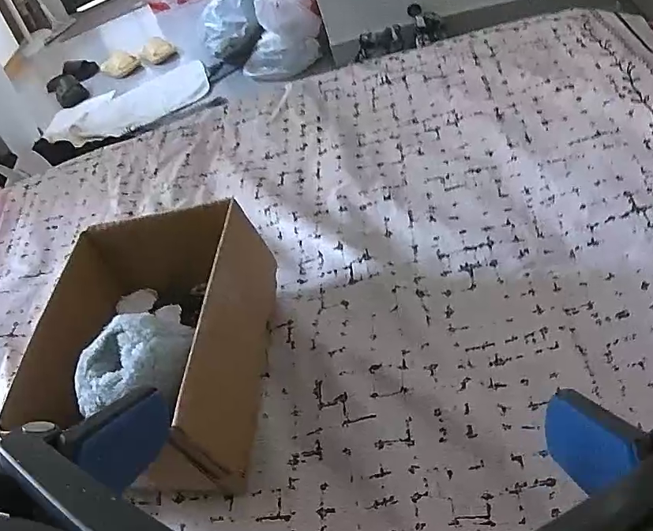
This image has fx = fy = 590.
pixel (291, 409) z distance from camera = 42.5 cm
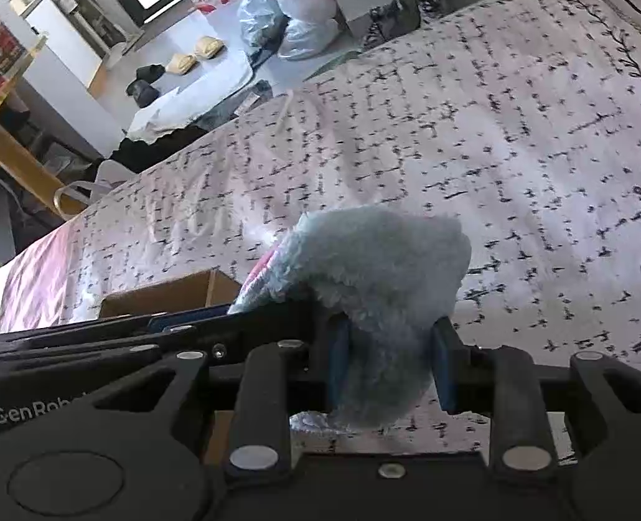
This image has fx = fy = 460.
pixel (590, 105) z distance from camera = 35.1 cm
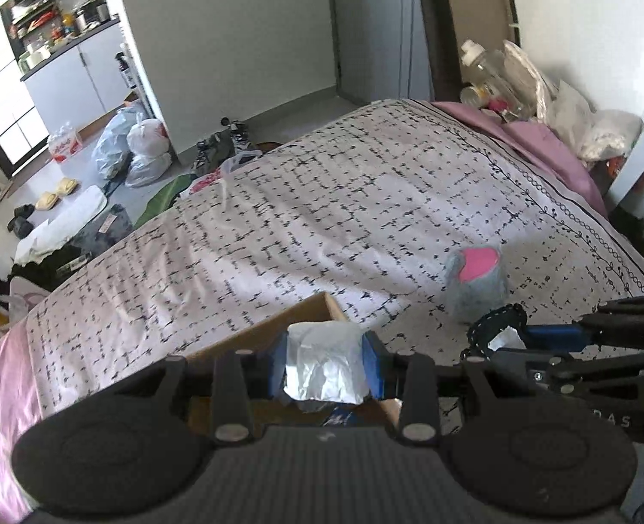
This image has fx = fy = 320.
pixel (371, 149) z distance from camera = 51.6 cm
